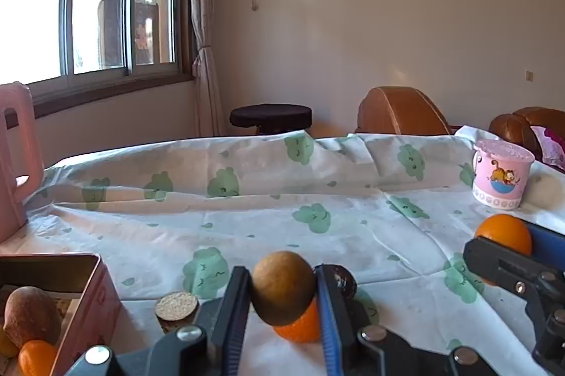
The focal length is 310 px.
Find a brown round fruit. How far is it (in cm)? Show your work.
Pixel: (283, 281)
Opposite edges: (251, 288), (315, 288)
Size in the image = 315 - 251 = 64 px
Physical size ≈ 2.4 cm
Distance from the camera = focal length * physical size / size in the image = 310 * 2.4 / 64 = 11.6 cm
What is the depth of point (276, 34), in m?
2.26
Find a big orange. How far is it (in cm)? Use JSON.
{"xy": [505, 230], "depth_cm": 12.2}
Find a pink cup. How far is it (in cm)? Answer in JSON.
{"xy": [503, 165], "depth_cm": 34.3}
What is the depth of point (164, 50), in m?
1.92
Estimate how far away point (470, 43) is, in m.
1.96
